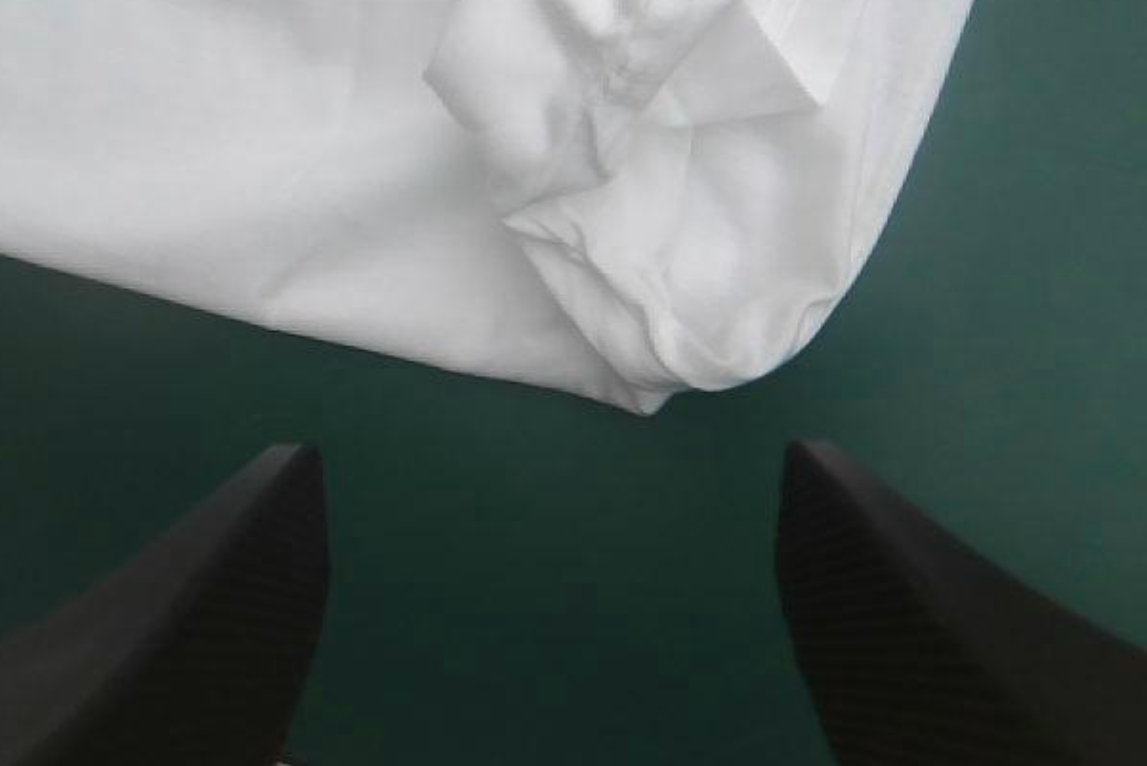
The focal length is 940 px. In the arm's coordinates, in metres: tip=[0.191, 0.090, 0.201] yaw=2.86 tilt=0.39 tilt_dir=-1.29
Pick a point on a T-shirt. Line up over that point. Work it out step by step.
T-shirt: pixel (670, 329)
Spot straight below the gripper: (631, 386)
Gap right in the picture ≈ 0.009 m
Gap up in the picture ≈ 0.014 m
Picture right, in the arm's axes = (cos(yaw), sin(yaw)) = (cos(2.86), sin(2.86)) = (-0.961, 0.278)
Picture up, in the arm's axes = (-sin(yaw), cos(yaw)) = (-0.278, -0.961)
Move = gap right × picture right + gap up × picture up = 0.009 × (-0.961, 0.278) + 0.014 × (-0.278, -0.961) = (-0.013, -0.011) m
Goal = tip + move = (0.191, 0.090) + (-0.013, -0.011) = (0.178, 0.079) m
Distance to move = √((-0.013)² + (-0.011)²) = 0.017 m
Lined up before the move (within 0.02 m)? 0.017 < 0.02, so yes
